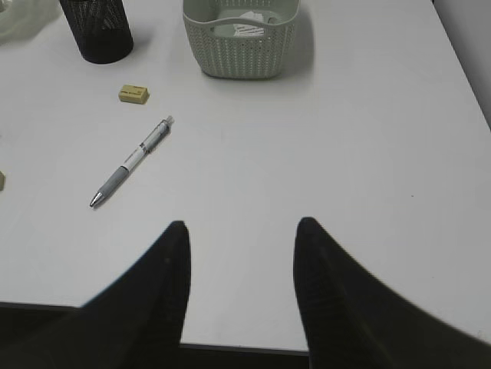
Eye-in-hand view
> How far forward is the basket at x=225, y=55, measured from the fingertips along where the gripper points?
407 mm
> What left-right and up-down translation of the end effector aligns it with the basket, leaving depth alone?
15 mm left, 6 mm up
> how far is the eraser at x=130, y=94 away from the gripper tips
422 mm
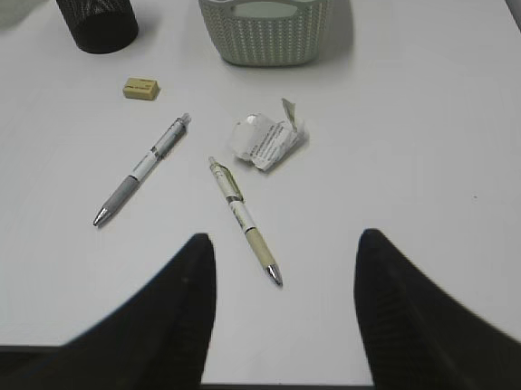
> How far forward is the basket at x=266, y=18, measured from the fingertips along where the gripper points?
385 mm
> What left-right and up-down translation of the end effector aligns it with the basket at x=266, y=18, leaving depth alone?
14 mm left, 28 mm up
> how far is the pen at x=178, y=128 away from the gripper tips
355 mm
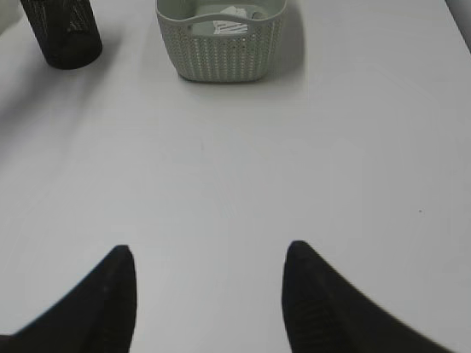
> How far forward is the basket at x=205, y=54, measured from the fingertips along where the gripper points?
402 mm
